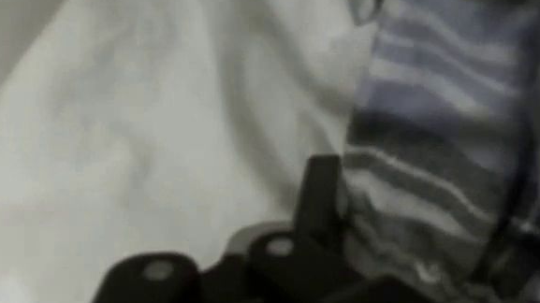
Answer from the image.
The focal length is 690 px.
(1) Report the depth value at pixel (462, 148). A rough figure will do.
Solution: 134 mm.
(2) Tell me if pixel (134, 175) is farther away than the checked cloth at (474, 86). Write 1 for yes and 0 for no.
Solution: 1
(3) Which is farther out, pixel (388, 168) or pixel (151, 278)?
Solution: Pixel (388, 168).
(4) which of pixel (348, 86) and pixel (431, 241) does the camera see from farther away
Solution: Pixel (348, 86).
